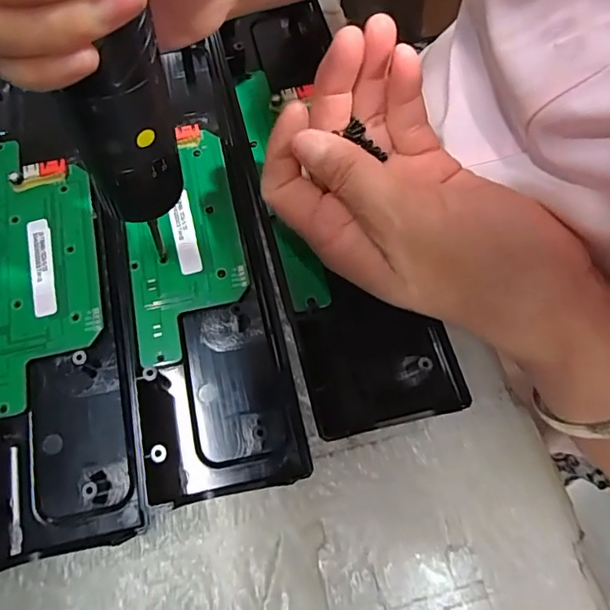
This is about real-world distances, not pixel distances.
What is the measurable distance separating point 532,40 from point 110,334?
211mm

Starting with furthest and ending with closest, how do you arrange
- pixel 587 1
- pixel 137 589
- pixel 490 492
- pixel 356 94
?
pixel 490 492 > pixel 137 589 > pixel 356 94 > pixel 587 1

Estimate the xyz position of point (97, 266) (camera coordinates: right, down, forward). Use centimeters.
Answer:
(-10.1, -2.0, 23.8)

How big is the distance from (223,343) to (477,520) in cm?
12.4

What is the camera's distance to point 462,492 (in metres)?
0.241

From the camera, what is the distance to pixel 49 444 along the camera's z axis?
0.733 feet

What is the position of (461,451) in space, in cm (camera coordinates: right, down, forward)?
(6.2, 5.7, 24.5)

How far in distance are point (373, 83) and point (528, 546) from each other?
0.192 m

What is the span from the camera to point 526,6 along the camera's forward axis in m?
0.176

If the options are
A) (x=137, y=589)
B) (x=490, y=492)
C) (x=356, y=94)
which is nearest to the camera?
(x=356, y=94)

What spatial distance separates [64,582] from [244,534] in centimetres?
7.3

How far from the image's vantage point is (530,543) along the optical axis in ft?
0.785

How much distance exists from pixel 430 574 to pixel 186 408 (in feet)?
0.375

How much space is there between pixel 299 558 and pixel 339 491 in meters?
0.029

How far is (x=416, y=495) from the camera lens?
239 millimetres

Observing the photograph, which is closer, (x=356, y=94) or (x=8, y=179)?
(x=356, y=94)

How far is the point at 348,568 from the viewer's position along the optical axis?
0.756 ft

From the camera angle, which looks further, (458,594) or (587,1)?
(458,594)

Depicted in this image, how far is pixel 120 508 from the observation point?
0.722ft

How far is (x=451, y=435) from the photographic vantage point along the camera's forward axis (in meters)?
0.246

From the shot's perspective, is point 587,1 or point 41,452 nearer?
point 587,1

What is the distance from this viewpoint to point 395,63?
0.588 feet

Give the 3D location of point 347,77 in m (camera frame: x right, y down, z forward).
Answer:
(0.015, -0.086, 0.183)
